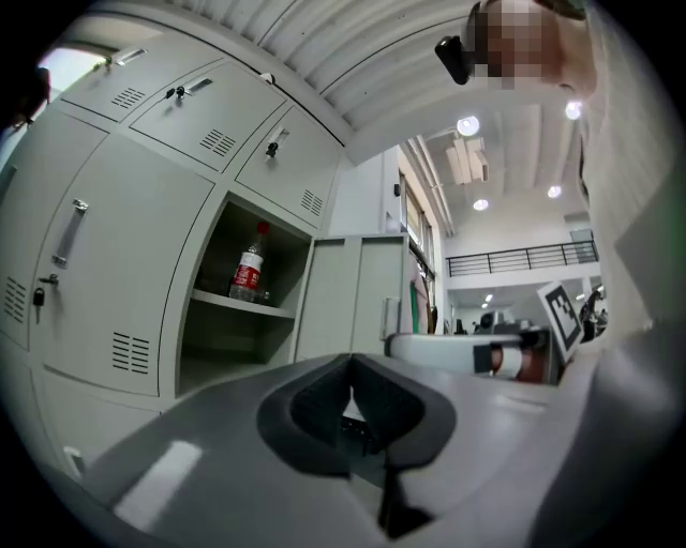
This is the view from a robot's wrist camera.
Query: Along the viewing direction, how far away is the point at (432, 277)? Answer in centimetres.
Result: Approximately 488.3 centimetres.
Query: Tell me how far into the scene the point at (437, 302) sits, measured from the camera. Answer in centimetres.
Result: It's about 484.9 centimetres away.
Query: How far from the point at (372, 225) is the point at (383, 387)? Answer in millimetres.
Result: 1685 millimetres or so.
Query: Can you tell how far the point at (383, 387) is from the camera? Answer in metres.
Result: It's 0.073 metres away.
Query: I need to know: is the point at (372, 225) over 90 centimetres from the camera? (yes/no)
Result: Yes.
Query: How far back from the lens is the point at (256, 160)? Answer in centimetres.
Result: Estimated at 32.5 centimetres.
